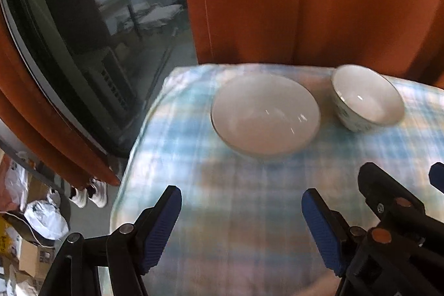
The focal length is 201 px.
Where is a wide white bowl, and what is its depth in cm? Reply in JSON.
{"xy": [266, 113], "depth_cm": 27.8}
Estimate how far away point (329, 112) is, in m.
0.305
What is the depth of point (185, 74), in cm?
36.9
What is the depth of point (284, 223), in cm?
21.5
